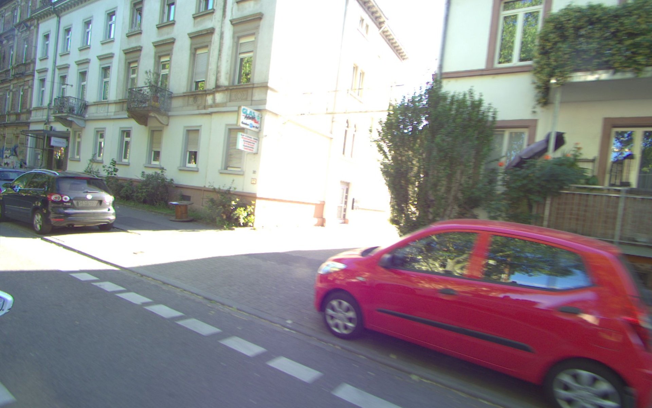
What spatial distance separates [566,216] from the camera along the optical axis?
268 inches

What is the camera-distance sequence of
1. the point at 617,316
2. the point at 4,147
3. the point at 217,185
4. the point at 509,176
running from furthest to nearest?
1. the point at 4,147
2. the point at 217,185
3. the point at 509,176
4. the point at 617,316

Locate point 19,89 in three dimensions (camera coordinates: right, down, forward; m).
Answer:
(-24.70, -9.50, 26.86)

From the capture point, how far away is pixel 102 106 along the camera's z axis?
20.0m

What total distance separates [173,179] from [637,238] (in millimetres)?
16617

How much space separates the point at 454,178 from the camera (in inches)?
311

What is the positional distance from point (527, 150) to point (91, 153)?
23.2m

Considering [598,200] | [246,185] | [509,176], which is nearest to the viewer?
[598,200]

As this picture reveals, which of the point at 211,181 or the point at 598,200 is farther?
the point at 211,181

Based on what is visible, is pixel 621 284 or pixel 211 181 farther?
pixel 211 181

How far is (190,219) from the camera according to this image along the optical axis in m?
13.3

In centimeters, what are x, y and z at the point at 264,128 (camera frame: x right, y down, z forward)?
(-246, -318, 1307)

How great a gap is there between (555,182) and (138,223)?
12180 millimetres

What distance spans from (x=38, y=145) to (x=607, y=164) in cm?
3323

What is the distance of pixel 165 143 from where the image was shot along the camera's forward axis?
16.6 m

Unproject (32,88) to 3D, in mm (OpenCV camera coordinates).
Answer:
(-22259, -9030, 25293)

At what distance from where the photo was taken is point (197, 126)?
50.3 ft

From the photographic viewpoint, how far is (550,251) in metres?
3.03

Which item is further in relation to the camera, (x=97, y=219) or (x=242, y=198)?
(x=242, y=198)

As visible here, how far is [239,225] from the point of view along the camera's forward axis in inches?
520

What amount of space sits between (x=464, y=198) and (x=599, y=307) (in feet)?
17.4

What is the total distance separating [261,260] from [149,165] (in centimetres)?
1260

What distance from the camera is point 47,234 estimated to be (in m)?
8.54
